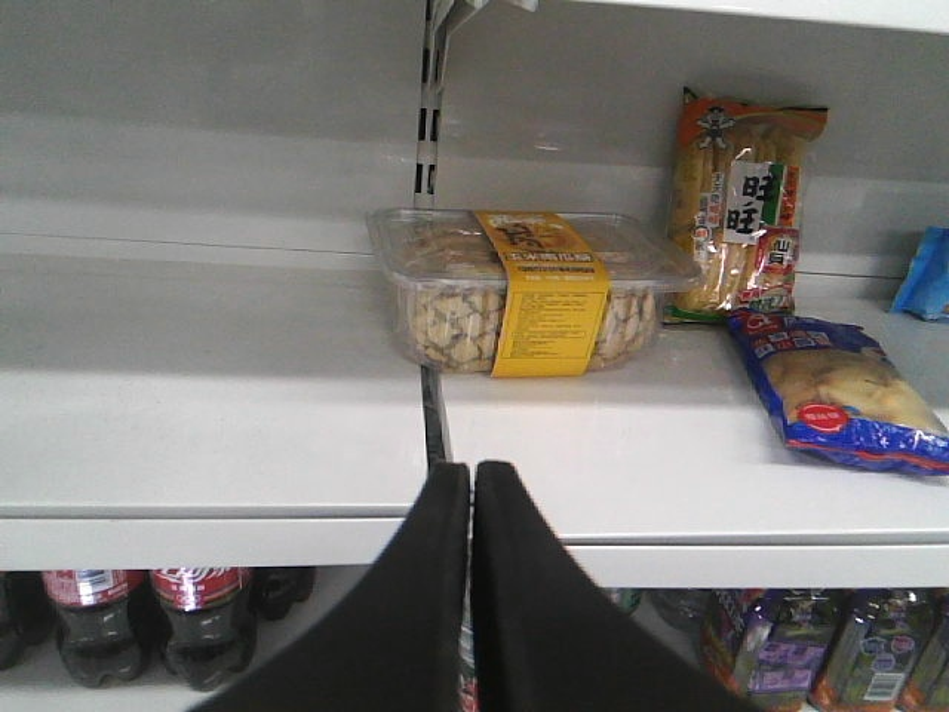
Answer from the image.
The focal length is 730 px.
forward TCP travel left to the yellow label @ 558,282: 388 mm
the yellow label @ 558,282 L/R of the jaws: right
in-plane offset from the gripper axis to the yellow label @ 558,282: right 60 mm and down 79 mm
